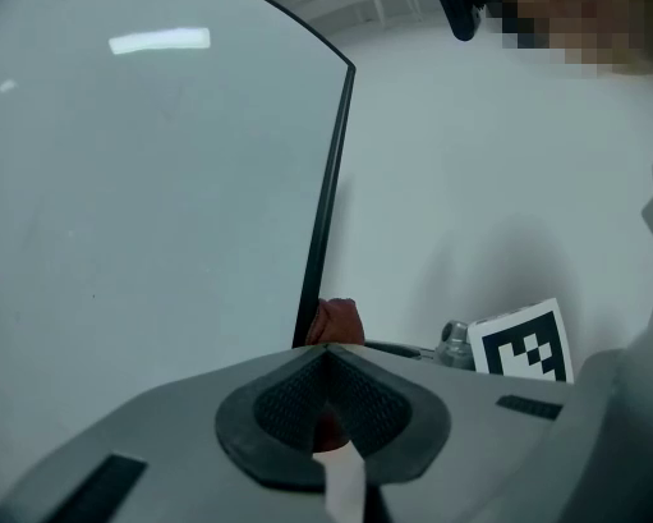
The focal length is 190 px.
**Question:** the depth at the cloth seen at (338, 321)? Measure in centimeters.
**Answer:** Somewhere near 17.2 centimeters.

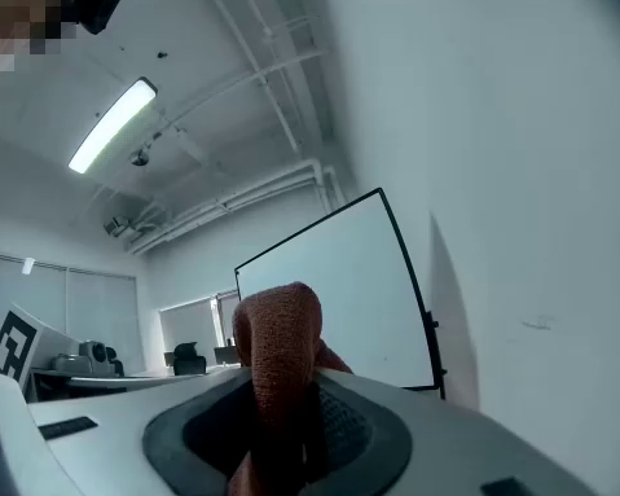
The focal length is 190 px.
**Question:** the depth at the whiteboard seen at (343, 292)? Measure in centimeters.
**Answer:** Somewhere near 99.4 centimeters.

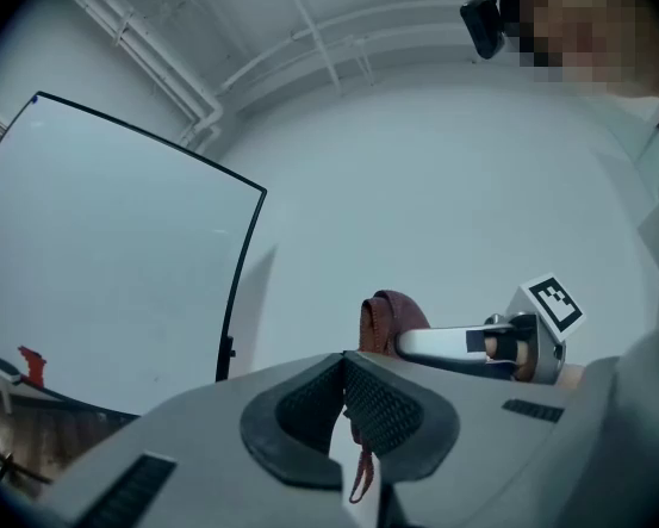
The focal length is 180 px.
**Question:** the depth at the cloth seen at (387, 318)? Measure in centimeters.
**Answer:** Somewhere near 16.0 centimeters.

